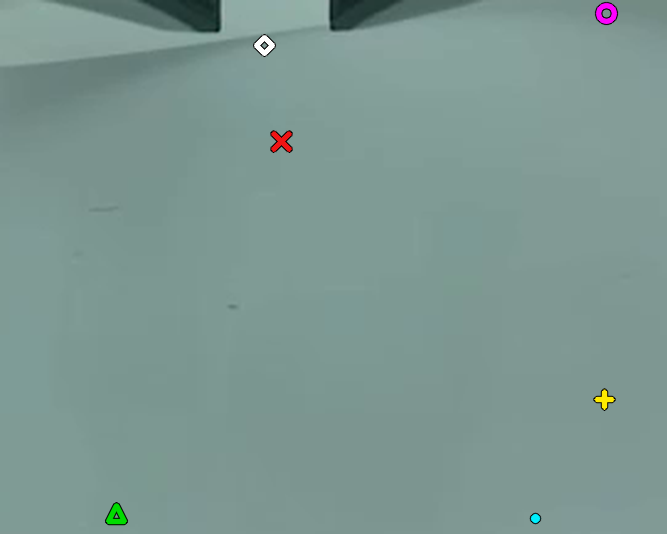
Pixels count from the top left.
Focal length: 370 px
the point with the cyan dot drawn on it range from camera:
24.1 centimetres
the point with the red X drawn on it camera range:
28.9 centimetres
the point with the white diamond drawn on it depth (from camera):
29.3 centimetres
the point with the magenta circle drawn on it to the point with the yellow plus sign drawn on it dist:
29.2 centimetres
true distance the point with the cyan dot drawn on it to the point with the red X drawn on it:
35.1 centimetres
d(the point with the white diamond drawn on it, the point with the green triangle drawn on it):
49.5 centimetres
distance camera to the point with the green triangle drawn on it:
32.3 centimetres
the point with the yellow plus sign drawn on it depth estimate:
23.3 centimetres
